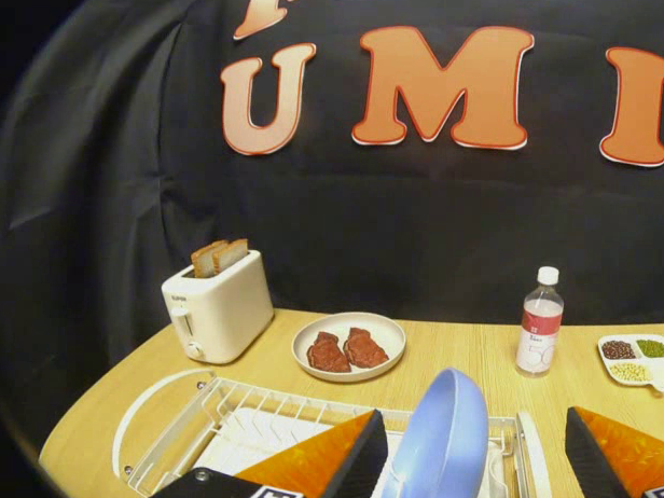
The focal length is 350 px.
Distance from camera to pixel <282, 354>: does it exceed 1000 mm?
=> no
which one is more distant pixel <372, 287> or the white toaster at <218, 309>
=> pixel <372, 287>
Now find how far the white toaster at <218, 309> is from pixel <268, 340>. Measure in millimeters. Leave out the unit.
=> 140
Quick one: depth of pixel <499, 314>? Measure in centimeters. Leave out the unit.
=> 64.5
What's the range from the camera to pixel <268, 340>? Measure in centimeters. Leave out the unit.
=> 64.4
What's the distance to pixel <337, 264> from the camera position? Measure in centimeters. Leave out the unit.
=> 77.9
